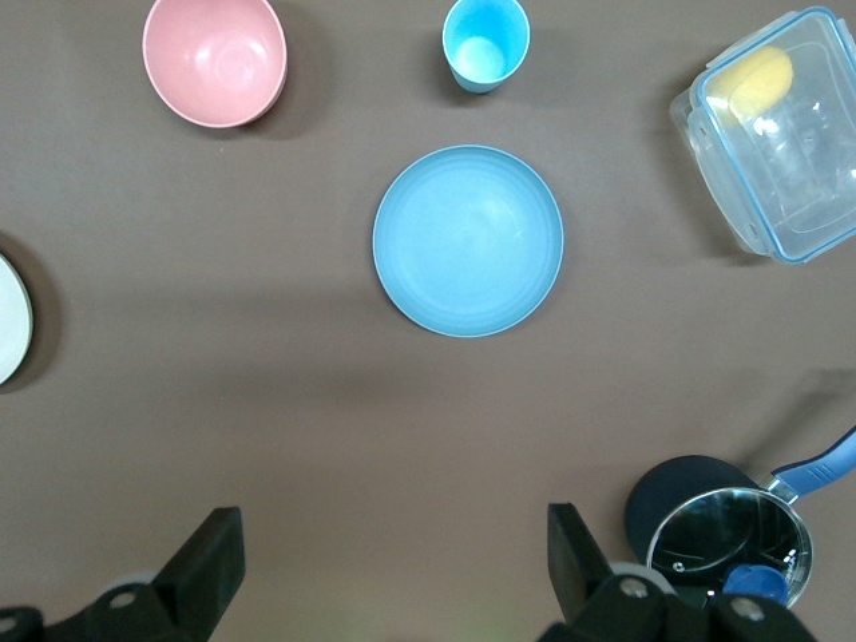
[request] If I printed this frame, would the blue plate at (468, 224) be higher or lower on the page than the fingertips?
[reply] In the frame, the blue plate at (468, 224) appears higher than the fingertips.
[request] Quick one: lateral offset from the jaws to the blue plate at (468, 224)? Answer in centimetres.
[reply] 5.5 centimetres to the right to line up with the blue plate at (468, 224).
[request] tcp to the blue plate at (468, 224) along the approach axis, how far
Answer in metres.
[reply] The blue plate at (468, 224): 0.405 metres.
